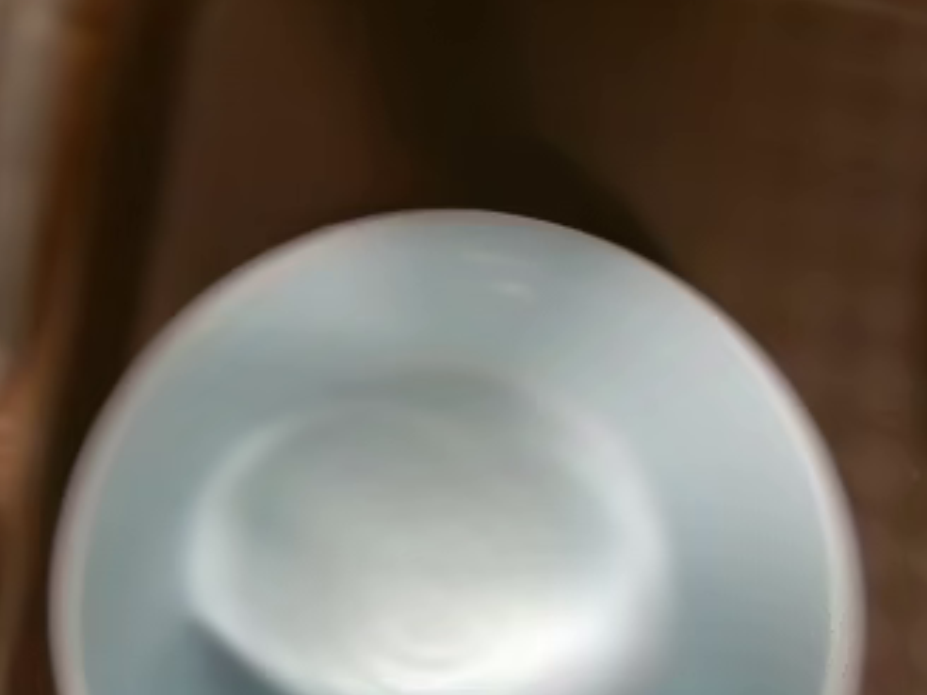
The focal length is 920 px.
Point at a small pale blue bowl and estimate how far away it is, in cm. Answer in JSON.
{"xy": [453, 546], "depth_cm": 18.4}
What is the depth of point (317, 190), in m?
0.19
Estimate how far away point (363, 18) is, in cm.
19.3
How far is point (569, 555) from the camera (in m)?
0.18
